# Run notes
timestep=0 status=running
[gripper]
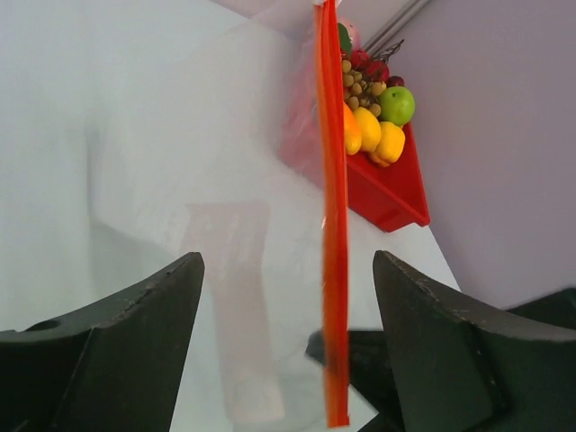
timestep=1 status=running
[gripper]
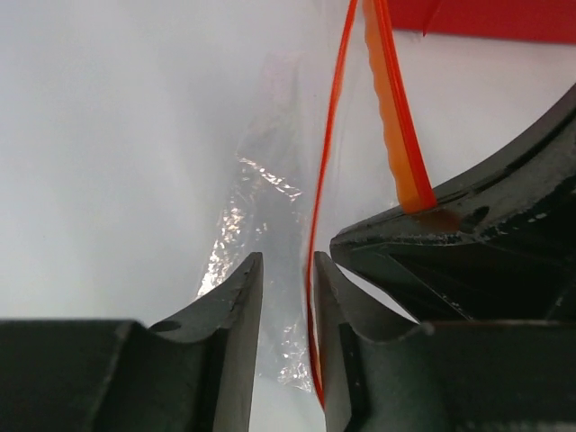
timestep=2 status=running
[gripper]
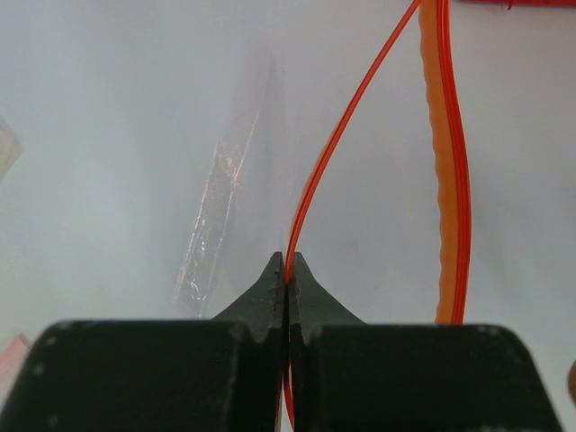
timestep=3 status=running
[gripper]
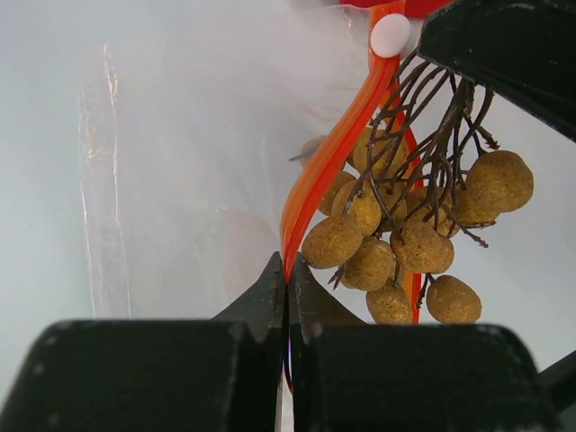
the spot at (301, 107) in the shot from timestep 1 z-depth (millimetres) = 305
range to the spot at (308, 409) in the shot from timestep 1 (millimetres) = 262
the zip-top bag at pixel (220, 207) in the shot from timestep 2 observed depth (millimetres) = 318
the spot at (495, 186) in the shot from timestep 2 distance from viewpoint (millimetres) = 276
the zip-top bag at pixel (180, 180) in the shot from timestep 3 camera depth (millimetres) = 313
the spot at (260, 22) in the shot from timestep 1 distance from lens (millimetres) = 322
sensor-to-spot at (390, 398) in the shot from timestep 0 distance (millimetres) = 172
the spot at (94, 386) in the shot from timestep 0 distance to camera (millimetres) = 69
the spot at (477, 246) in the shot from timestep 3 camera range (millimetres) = 303
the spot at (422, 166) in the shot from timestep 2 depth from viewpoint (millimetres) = 287
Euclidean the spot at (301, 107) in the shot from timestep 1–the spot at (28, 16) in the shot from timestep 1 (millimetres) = 269
